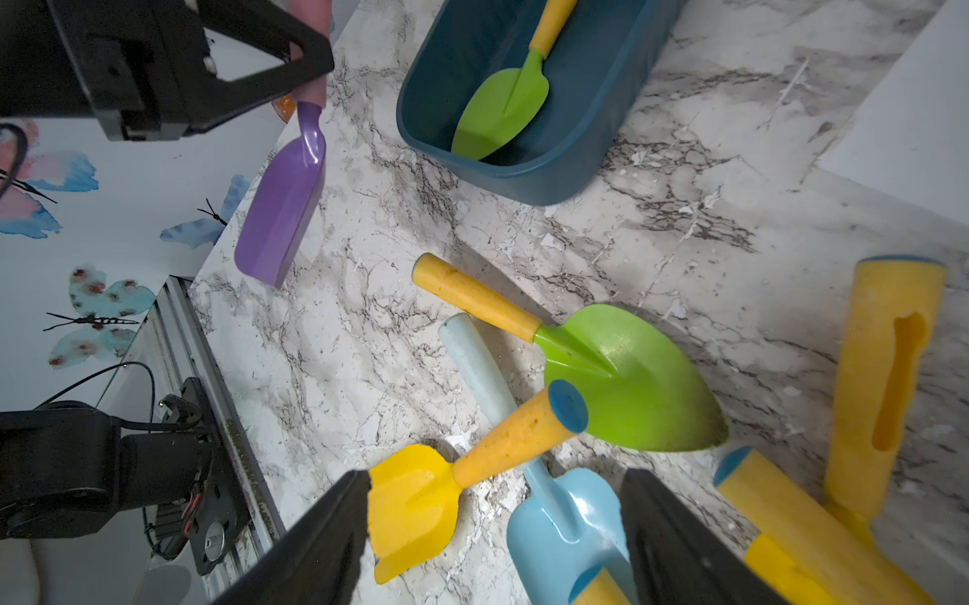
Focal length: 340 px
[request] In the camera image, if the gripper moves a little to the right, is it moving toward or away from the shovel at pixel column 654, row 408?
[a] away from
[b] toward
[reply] [b]
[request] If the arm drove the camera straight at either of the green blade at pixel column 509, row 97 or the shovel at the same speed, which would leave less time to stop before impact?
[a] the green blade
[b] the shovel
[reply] [b]
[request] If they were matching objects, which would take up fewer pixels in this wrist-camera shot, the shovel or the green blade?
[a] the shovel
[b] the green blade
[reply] [b]
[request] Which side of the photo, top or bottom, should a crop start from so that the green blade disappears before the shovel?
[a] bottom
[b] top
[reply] [b]
